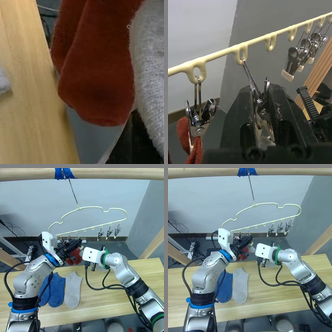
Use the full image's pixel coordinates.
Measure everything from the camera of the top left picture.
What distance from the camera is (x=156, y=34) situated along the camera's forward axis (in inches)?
2.65

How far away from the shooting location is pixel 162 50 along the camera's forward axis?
0.217 feet

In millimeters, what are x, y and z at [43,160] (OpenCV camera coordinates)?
(-29, 62, 231)

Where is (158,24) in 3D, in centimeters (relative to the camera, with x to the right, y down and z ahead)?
(1.9, -1.4, 6.7)

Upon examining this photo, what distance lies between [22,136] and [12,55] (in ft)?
0.24

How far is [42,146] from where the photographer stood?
0.23m

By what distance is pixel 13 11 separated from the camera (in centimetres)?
28.3

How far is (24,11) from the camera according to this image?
0.29 meters

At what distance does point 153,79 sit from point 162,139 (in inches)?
0.56

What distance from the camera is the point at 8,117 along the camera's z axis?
238mm

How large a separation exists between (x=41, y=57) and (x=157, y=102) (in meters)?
0.21

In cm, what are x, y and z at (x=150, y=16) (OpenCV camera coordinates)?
(1.7, -1.7, 6.9)

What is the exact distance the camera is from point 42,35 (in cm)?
28.0

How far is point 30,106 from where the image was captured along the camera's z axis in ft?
0.81

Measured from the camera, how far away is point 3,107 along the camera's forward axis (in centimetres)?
24.1
